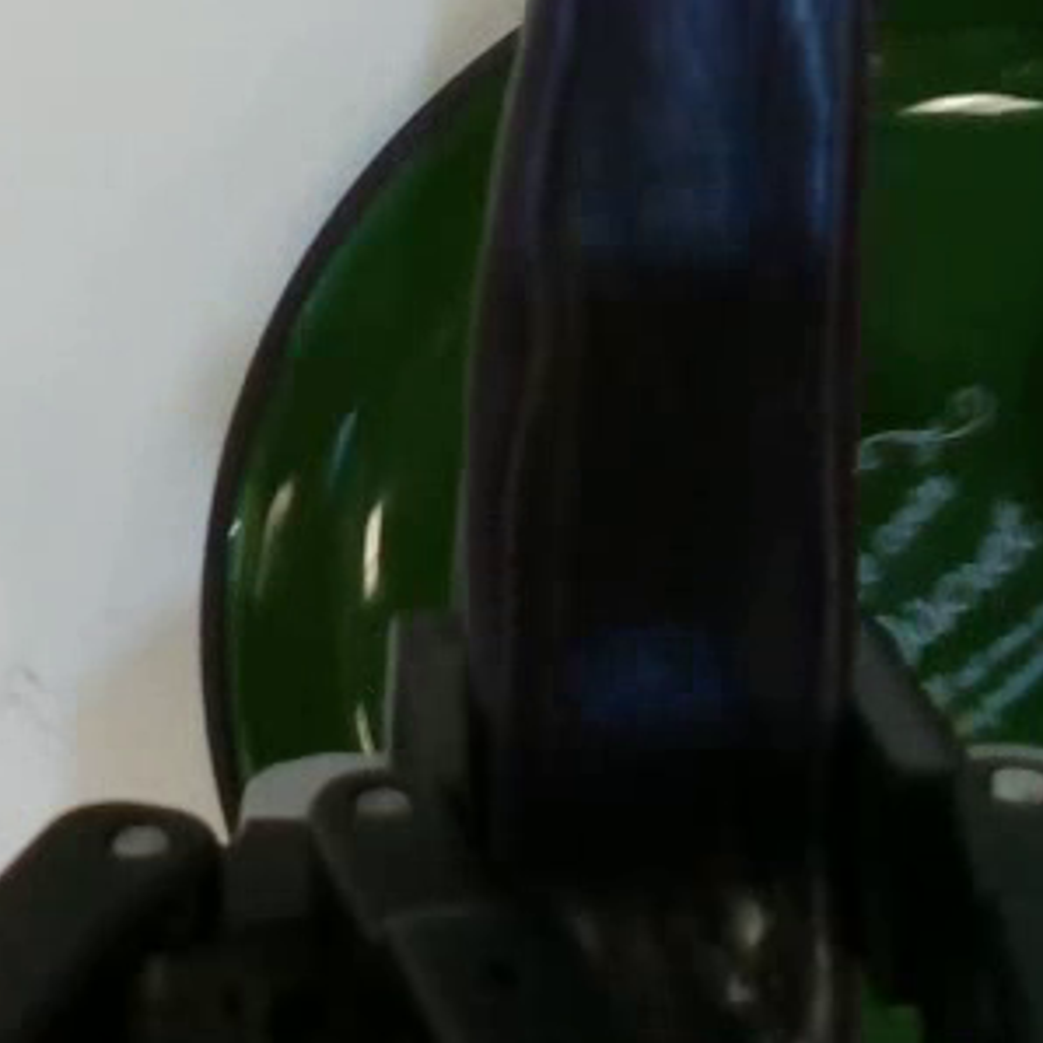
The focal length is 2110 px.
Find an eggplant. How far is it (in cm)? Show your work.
Position in the image: (652, 551)
Endpoints: (486, 261), (856, 288)
Span in pixels = √((856 - 486)² + (288 - 261)²) = 371 px
Real span ≈ 2.7 cm
Distance = focal length × real span / span in pixels = 2110 × 2.7 / 371 = 15.4 cm
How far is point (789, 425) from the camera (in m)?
0.157
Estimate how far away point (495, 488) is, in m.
0.162
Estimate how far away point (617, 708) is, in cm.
15.9
